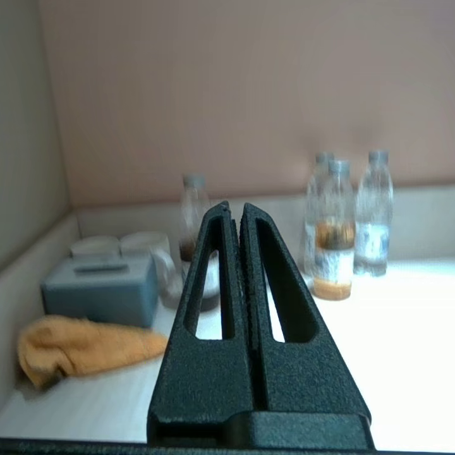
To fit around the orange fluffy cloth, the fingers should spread 0.07 m.
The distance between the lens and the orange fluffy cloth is 0.55 m.
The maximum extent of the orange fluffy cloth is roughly 0.16 m.
